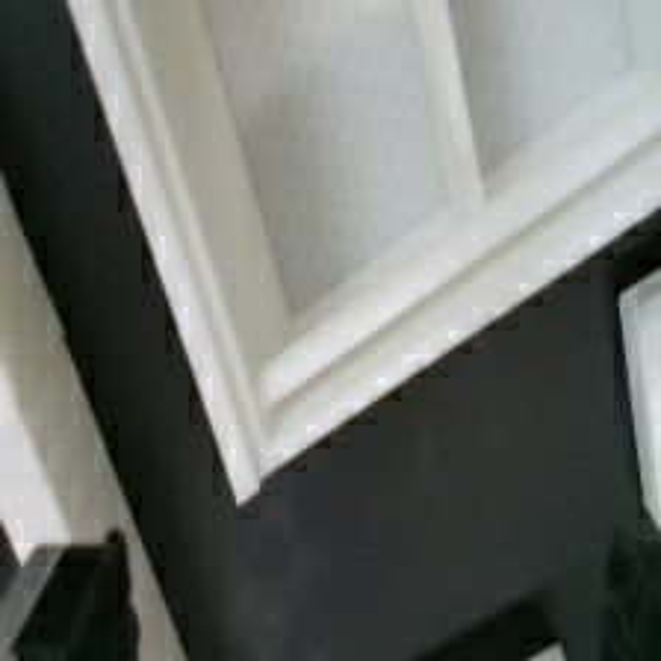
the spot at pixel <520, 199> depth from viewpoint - 11.0cm
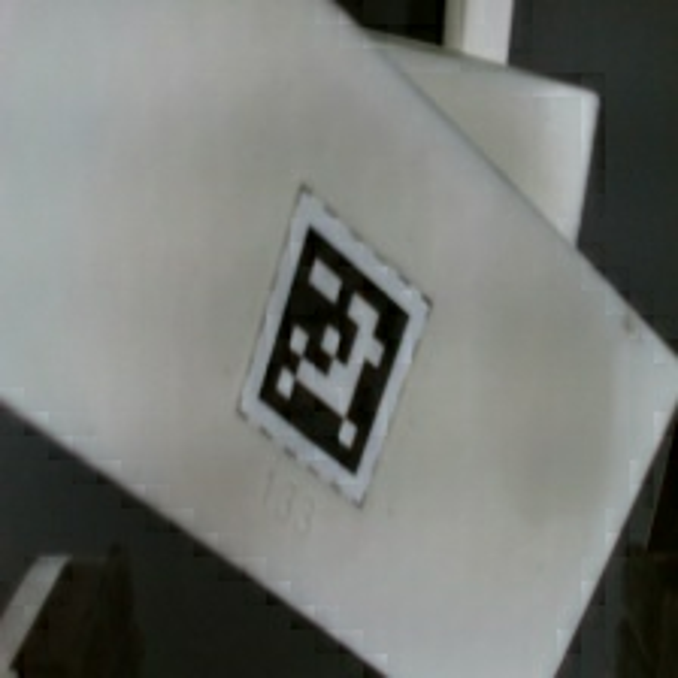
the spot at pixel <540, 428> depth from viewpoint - 8.9cm
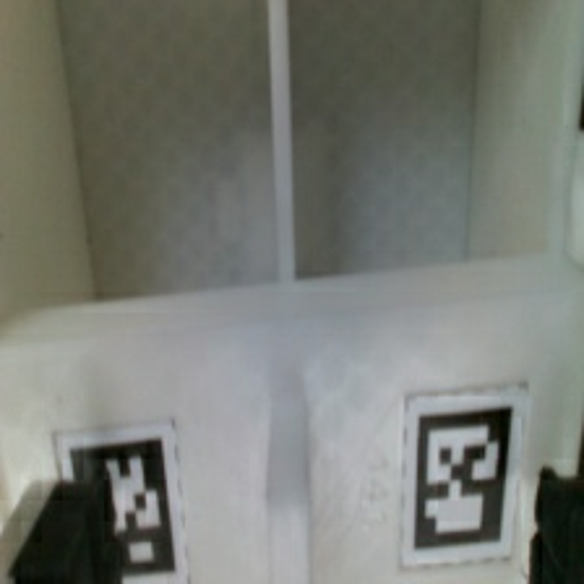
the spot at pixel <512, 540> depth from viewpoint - 9.5cm
